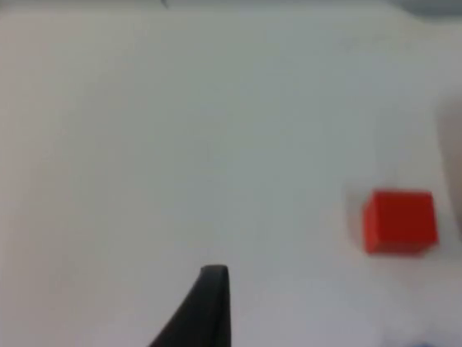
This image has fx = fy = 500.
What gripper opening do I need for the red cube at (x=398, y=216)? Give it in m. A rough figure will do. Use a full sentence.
The red cube at (x=398, y=216) is approximately 0.07 m in width.

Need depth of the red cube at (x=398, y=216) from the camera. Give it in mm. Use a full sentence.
The camera sees the red cube at (x=398, y=216) at a depth of 432 mm.

